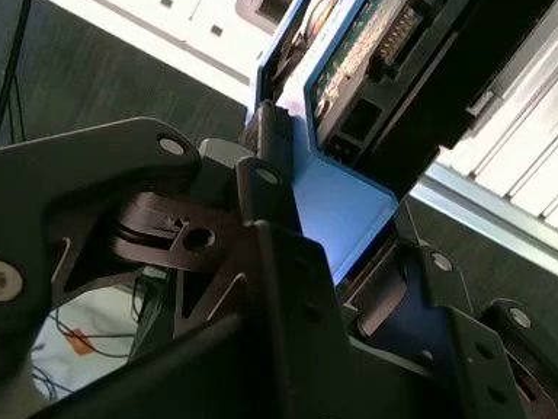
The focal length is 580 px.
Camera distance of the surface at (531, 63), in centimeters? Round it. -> 43
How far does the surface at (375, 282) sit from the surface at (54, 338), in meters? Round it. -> 1.55
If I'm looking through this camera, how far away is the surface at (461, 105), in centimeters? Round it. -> 12
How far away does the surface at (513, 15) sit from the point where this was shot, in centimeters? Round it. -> 11
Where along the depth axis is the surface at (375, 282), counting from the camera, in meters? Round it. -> 0.14
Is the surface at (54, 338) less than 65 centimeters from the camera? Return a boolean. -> false
